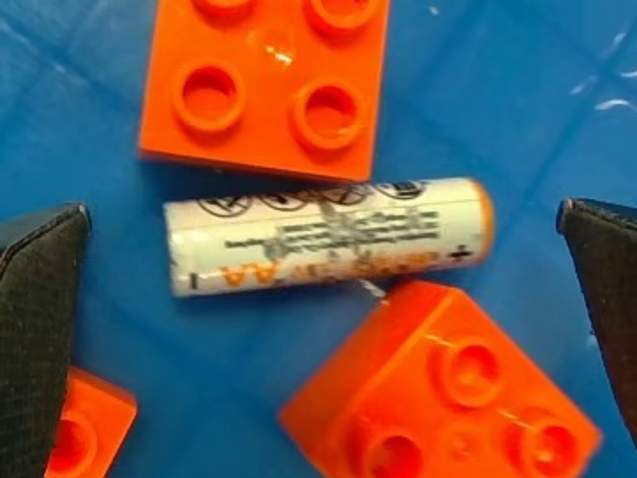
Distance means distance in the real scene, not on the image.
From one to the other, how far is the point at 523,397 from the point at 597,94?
59 millimetres

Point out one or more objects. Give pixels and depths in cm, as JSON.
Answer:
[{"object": "bricks", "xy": [269, 52], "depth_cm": 9.5}, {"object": "battery", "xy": [327, 235], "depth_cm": 10.4}]

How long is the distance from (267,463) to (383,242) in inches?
1.60

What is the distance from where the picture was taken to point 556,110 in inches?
5.14

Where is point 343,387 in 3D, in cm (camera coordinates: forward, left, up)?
(10.6, -0.3, -2.2)

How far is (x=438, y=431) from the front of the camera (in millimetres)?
104

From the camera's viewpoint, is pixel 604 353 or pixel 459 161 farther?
pixel 459 161

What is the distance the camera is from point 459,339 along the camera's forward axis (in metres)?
0.105

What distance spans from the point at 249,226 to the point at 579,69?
71 millimetres

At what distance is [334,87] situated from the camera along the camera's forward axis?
96 millimetres

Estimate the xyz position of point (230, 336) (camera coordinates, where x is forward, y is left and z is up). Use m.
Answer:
(0.113, 0.014, -0.015)

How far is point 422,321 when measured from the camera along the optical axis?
0.105 m

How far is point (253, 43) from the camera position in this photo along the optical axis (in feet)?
0.310

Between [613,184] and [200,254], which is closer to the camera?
[200,254]

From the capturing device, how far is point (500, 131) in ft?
0.417

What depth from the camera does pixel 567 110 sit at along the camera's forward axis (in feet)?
0.431

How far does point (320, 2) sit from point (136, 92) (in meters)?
0.033

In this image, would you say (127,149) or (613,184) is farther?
(613,184)
